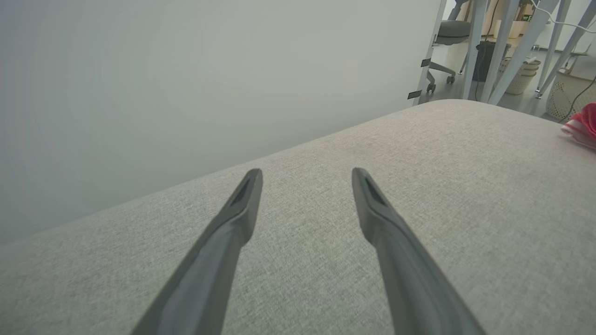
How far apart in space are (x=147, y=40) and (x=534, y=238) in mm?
464

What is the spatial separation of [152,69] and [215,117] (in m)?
0.121

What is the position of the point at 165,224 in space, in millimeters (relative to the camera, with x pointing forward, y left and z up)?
(171, 101, -49)

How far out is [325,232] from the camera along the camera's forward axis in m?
0.157

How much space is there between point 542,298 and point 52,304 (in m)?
0.273

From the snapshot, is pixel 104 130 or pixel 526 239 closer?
pixel 526 239

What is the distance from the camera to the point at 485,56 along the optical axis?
1.035 m

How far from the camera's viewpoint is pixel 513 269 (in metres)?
0.131

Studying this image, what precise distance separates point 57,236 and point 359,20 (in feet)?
1.862

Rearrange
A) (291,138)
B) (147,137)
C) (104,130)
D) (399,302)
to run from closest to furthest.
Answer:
(399,302) < (104,130) < (147,137) < (291,138)

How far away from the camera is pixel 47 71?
0.270 meters

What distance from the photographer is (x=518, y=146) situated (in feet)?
0.872

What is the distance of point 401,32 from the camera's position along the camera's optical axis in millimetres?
554

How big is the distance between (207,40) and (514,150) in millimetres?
441

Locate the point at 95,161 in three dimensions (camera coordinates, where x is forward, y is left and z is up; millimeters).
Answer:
(348, 319, -3)

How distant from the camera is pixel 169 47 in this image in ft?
1.071

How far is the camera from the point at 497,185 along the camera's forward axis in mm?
199

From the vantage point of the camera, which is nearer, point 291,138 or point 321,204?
point 321,204

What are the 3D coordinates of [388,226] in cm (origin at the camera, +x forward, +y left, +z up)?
(7.6, -3.0, -2.2)

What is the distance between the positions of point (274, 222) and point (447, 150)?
218 mm

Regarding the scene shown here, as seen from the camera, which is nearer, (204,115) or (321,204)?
(321,204)

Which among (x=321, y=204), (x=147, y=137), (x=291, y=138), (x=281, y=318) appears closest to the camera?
(x=281, y=318)

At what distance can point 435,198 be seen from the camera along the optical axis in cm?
18.5
